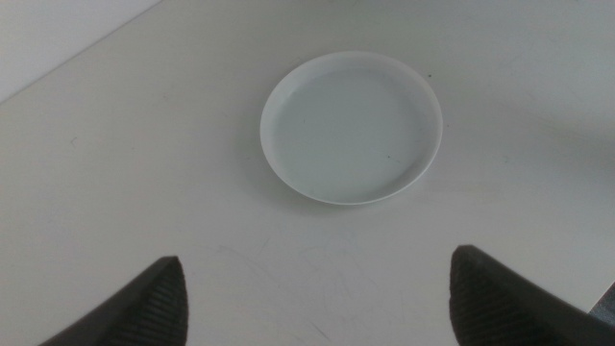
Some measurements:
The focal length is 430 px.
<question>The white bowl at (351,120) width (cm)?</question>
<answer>19.1</answer>
